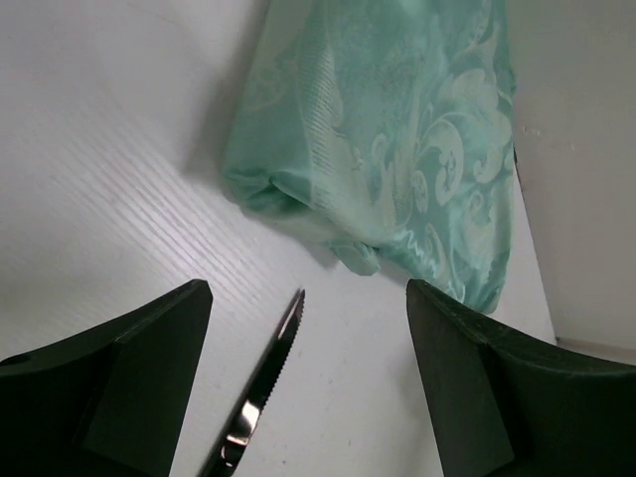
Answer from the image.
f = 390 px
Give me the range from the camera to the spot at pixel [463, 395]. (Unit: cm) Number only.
9.0
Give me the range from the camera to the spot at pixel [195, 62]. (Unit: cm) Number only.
19.7
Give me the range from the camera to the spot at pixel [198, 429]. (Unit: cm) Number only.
21.3
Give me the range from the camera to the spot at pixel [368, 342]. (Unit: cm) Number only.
32.4
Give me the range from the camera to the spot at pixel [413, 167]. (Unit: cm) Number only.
31.3
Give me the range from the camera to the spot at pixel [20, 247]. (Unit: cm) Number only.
15.0
